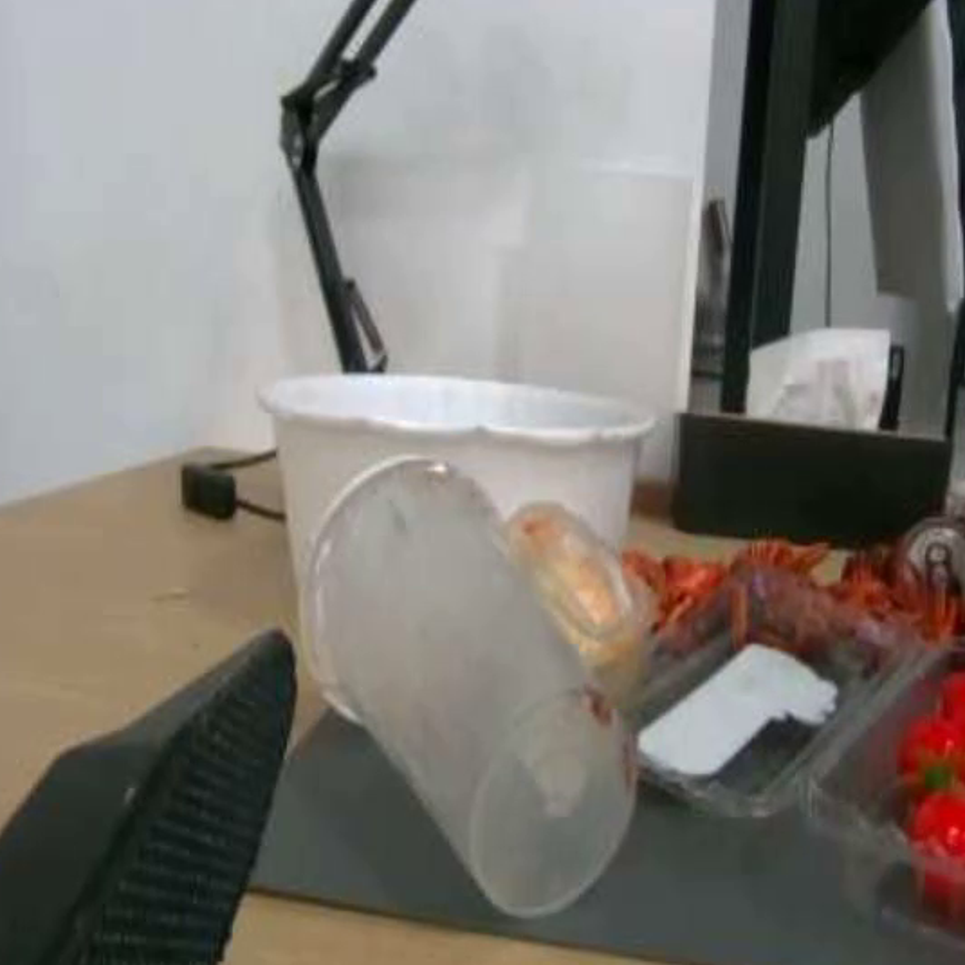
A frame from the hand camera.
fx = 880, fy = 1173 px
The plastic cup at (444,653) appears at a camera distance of 26.8 cm.
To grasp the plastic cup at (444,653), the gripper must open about 6.6 cm.
